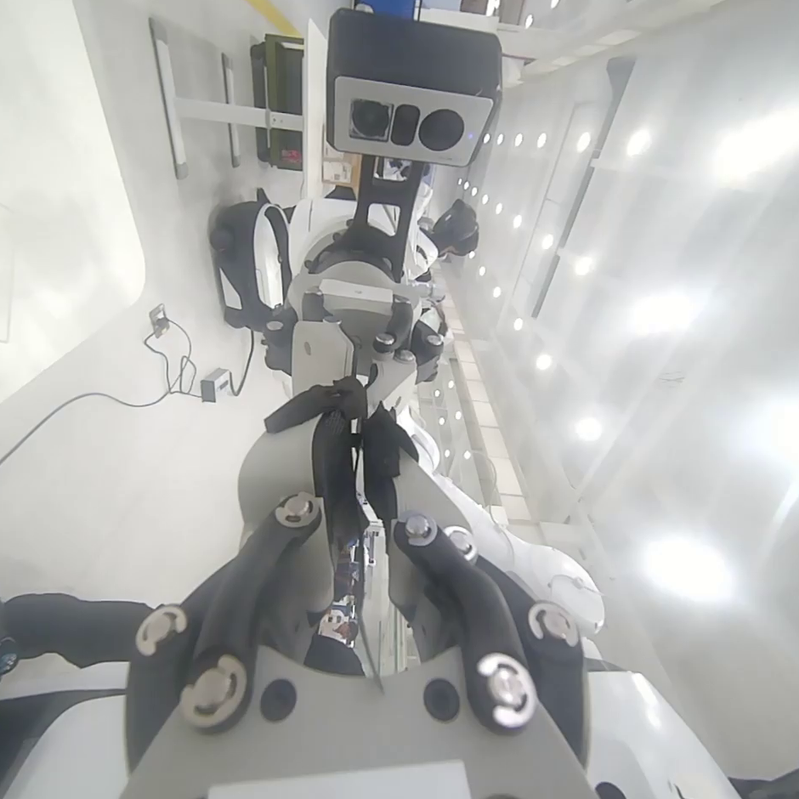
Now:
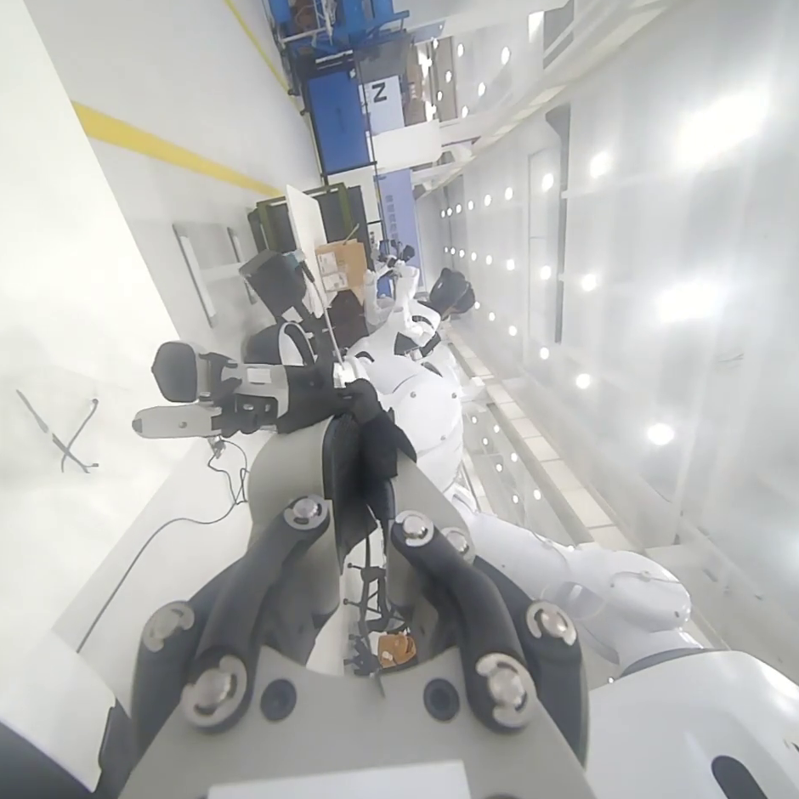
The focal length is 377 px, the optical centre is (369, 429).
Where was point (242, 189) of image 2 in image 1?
[252, 8]
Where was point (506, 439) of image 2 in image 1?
[456, 397]
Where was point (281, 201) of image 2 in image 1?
[297, 45]
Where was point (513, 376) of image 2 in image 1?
[482, 338]
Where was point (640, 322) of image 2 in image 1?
[613, 321]
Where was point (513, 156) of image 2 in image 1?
[560, 97]
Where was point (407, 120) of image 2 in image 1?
[465, 4]
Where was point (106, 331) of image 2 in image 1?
out of view
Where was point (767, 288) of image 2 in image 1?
[730, 324]
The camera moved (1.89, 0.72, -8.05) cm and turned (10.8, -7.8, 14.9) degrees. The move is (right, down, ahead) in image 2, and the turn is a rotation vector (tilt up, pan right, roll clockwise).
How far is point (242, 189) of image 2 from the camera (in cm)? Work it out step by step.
In image 1: (252, 8)
Lens distortion: small
With the camera's turn undone = (252, 8) rotated by (-10.8, 7.8, -14.9) degrees = (244, 181)
Disparity in y = 181 - 189 = -8 px, too small to triangulate
Estimated depth: about 281.1 cm
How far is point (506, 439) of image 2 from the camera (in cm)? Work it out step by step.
In image 1: (456, 397)
Lens distortion: small
With the camera's turn undone = (456, 397) rotated by (-10.8, 7.8, -14.9) degrees = (509, 439)
Disparity in x = 509 - 506 = 3 px, too small to triangulate
Estimated depth: about 655.3 cm
